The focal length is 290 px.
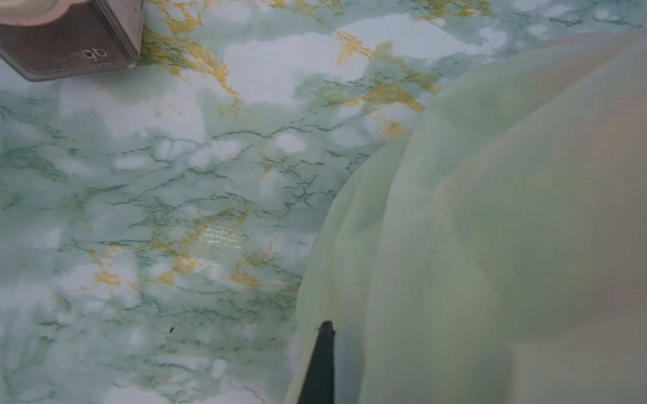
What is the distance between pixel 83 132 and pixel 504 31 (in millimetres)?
283

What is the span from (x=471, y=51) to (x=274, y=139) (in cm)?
14.9

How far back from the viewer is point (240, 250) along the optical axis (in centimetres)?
17.3

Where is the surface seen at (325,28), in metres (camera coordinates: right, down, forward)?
(0.002, -0.110, 0.187)

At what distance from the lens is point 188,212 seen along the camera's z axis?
173mm

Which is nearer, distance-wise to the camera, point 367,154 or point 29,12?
point 29,12

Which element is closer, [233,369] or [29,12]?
[29,12]

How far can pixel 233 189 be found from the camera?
175 mm

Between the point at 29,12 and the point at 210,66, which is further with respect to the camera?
the point at 210,66

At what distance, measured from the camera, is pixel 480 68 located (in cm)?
18.6

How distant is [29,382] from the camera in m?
0.161

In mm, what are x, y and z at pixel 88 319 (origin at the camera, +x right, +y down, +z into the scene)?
(-122, 56, 165)

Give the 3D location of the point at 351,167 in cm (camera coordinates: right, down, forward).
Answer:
(1.8, -2.1, 18.2)

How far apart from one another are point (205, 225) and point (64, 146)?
9.0 cm

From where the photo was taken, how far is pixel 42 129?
169mm

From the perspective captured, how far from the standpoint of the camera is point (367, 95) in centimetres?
18.6

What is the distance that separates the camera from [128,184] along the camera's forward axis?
171mm

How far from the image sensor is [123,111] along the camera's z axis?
0.568ft

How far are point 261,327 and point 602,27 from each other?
1.031 feet

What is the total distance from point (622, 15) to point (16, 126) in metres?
0.422

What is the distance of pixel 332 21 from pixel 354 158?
0.296 feet
